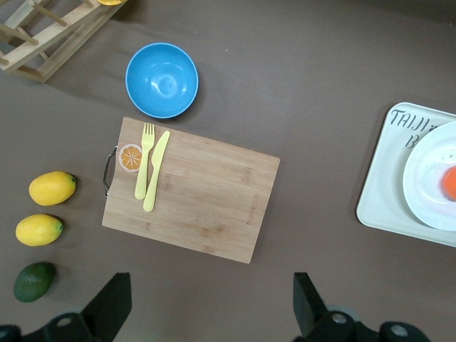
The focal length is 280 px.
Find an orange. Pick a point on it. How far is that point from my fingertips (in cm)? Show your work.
Where the fingertips would meet: pixel (212, 278), depth ≈ 16.4 cm
Orange: pixel (130, 153), depth ≈ 56.2 cm
Forward = object depth - fingertip depth = 56.2 - 16.4 = 39.8 cm
Right of the fingertips ≈ -19.2 cm
Down from the fingertips ≈ -10.4 cm
Distance = √(forward² + right² + down²) = √(39.8² + (-19.2)² + (-10.4)²) = 45.4 cm
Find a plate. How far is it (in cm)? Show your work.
Pixel: (432, 157)
Edge pixels: (429, 132), (429, 225)
Span in pixels = 225 - 132 = 93 px
Physical span ≈ 19.7 cm
Depth = focal length · physical span / span in pixels = 280 · 19.7 / 93 = 59.3 cm
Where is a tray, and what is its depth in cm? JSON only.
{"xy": [382, 209], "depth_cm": 58.4}
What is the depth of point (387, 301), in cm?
61.4
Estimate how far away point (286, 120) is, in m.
0.564
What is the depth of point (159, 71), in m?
0.537
